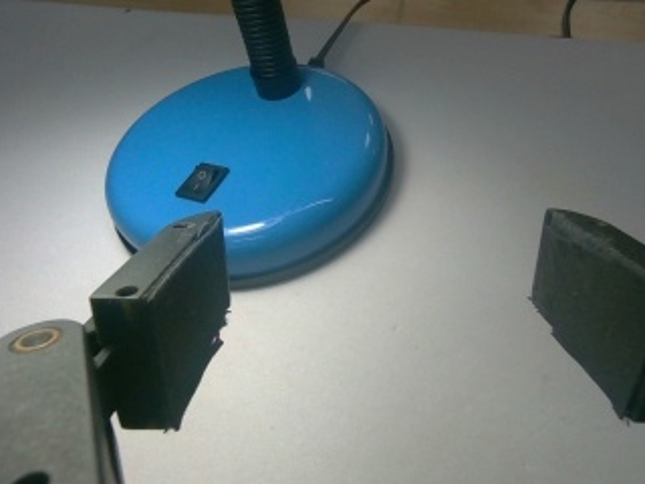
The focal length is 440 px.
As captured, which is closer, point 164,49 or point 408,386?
point 408,386

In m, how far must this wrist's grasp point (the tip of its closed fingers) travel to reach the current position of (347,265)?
0.08

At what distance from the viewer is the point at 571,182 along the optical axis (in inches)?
7.77

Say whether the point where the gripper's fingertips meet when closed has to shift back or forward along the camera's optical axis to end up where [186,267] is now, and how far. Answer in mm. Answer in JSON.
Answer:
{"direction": "back", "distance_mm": 31}

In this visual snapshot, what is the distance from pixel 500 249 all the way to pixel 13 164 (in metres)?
0.28

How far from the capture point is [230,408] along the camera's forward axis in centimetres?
15.7

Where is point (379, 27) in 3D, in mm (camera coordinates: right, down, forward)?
(41, -153, 309)

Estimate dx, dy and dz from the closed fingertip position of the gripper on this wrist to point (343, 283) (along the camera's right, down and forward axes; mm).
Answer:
(-7, 11, 70)

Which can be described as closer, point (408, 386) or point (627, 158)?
point (408, 386)

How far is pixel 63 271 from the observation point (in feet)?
0.69

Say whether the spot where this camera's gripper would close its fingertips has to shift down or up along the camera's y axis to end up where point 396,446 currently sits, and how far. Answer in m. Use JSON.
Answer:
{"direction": "down", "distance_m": 0.060}

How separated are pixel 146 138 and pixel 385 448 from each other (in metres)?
0.18

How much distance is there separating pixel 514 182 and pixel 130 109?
9.38 inches

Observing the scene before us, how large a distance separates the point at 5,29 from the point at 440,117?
1.301 ft

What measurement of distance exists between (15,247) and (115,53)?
18.8 cm

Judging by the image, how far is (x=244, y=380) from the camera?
16.2cm

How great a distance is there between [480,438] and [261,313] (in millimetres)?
93

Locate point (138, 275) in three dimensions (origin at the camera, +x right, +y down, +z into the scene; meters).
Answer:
(-0.030, 0.006, 0.075)

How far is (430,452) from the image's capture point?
5.41 inches

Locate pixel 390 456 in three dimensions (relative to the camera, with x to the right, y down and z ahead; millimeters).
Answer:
(22, 69, 139)

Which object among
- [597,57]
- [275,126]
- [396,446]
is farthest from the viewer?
[597,57]

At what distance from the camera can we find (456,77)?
26.0cm

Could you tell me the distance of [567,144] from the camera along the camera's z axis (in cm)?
21.3

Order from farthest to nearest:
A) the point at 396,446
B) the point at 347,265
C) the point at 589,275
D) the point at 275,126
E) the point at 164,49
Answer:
1. the point at 164,49
2. the point at 275,126
3. the point at 347,265
4. the point at 396,446
5. the point at 589,275

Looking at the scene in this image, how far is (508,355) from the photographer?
6.01 inches

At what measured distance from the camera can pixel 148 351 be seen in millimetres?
70

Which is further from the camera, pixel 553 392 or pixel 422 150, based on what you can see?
pixel 422 150
